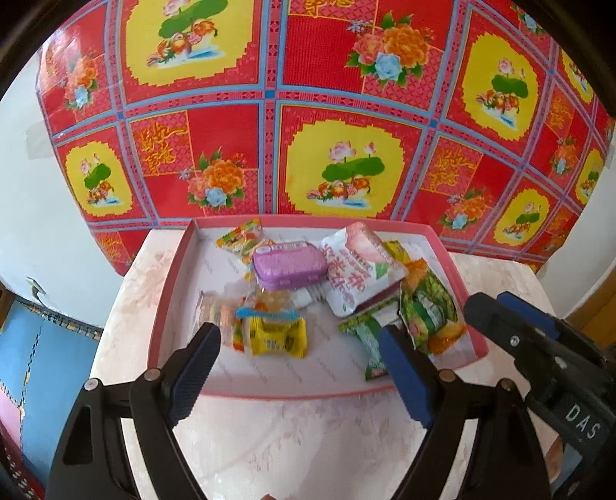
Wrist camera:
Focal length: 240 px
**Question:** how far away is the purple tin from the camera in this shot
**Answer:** The camera is 18.1 cm from the purple tin.

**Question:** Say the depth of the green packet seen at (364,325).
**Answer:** Roughly 17.1 cm.

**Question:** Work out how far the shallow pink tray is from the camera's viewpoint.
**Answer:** The shallow pink tray sits about 15.9 cm away.

